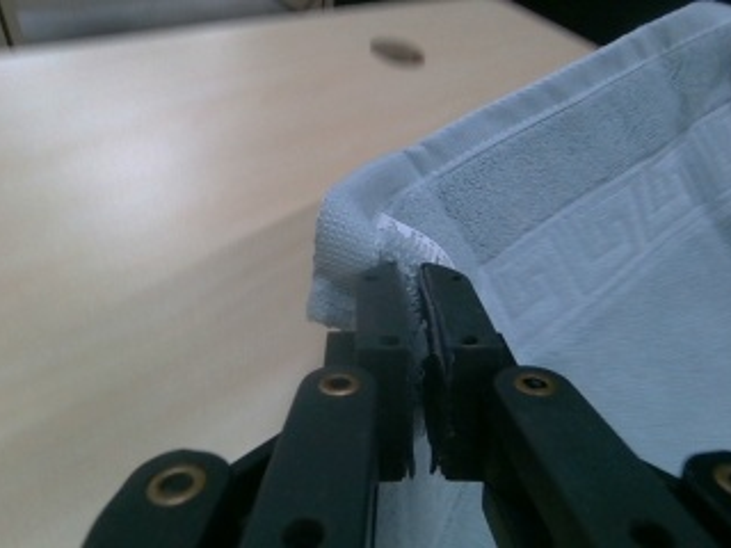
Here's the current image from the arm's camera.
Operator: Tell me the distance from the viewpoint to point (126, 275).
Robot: Around 21.2 cm.
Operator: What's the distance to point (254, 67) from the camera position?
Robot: Around 35.2 cm.
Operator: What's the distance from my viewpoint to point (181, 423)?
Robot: Around 17.6 cm.
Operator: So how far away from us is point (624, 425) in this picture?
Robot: Around 21.0 cm.
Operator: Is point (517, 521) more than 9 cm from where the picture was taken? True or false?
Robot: False.
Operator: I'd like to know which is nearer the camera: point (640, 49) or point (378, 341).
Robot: Point (378, 341).
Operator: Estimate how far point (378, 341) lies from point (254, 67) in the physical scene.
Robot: Around 32.3 cm.
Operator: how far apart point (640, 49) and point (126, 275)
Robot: Around 24.0 cm.
